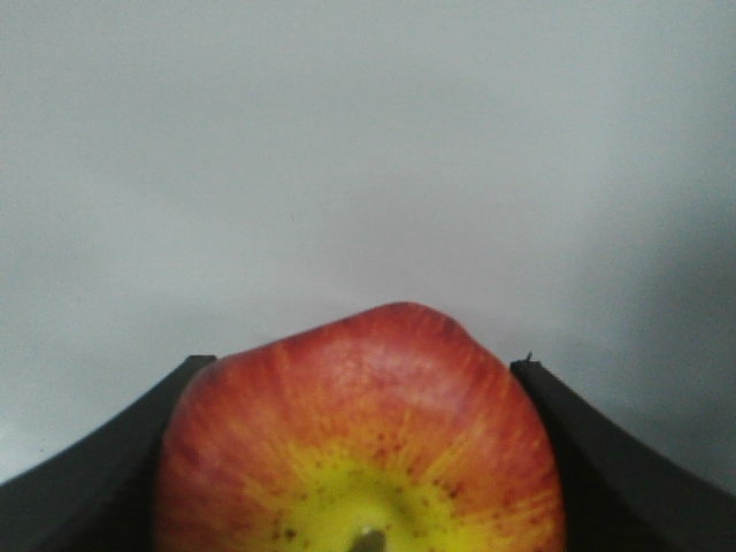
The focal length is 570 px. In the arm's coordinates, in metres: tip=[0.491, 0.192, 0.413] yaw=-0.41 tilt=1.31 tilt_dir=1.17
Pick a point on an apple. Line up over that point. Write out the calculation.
Apple: pixel (374, 431)
Going straight down, the gripper lands at: (369, 399)
Error right in the image ≈ 0.000 m
Error up in the image ≈ -0.028 m
Image right, in the arm's axes = (cos(yaw), sin(yaw)) = (cos(-0.41), sin(-0.41)) = (0.917, -0.399)
Image up, in the arm's axes = (-sin(yaw), cos(yaw)) = (0.399, 0.917)
Move = error right × image right + error up × image up = 0.000 × (0.917, -0.399) + (-0.028) × (0.399, 0.917) = (-0.011, -0.026) m
Goal = tip + move = (0.491, 0.192) + (-0.011, -0.026) = (0.480, 0.166) m
Distance to move = √((-0.011)² + (-0.026)²) = 0.028 m
Lined up before moving (within 0.02 m)? 0.028 ≥ 0.02, so no
